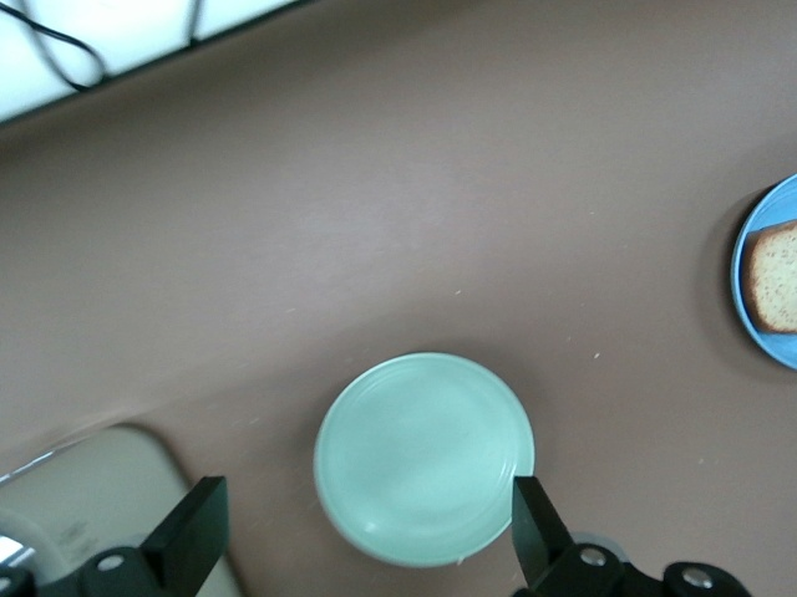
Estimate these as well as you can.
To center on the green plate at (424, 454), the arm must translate right.
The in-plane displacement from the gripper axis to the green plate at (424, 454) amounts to 30 mm right and 105 mm down.
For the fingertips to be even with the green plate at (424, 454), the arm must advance 281 mm.
